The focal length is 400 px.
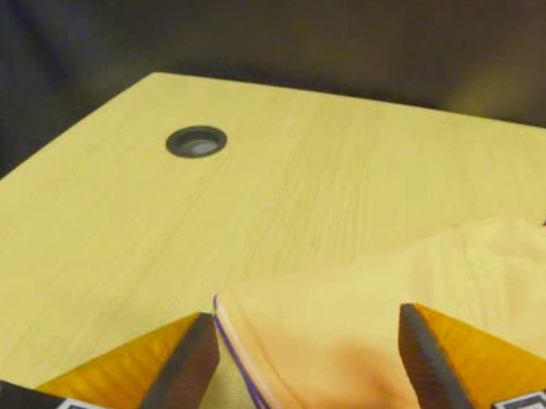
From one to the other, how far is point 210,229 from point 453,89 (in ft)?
1.002

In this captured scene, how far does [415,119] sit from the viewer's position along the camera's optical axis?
37.1cm

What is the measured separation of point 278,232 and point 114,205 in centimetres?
11.9

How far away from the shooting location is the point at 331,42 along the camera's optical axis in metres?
0.385

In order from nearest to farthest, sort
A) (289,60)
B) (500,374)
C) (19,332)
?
(500,374) < (19,332) < (289,60)

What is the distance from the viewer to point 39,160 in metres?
0.307

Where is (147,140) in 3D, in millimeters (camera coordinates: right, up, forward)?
(-114, 62, 340)

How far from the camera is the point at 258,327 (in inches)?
7.77

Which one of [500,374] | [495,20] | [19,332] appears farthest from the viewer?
[495,20]

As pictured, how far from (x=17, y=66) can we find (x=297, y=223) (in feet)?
2.040

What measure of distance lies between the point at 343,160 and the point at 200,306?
0.180 m

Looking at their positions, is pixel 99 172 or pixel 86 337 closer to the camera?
pixel 86 337

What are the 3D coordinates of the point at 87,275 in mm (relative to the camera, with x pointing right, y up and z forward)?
(-111, -52, 219)

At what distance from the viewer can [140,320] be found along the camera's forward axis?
0.198 meters

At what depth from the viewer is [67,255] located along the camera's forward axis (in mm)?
229

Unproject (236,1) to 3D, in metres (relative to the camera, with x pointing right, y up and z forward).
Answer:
(-0.045, 0.252, 0.385)

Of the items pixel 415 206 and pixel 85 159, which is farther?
pixel 85 159

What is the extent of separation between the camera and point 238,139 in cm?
34.5

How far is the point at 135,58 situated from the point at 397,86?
1.122ft

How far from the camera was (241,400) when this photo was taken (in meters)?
0.167

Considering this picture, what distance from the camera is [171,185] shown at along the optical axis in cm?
29.1

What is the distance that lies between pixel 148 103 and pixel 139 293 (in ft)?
0.871

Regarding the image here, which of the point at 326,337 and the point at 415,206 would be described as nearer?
the point at 326,337
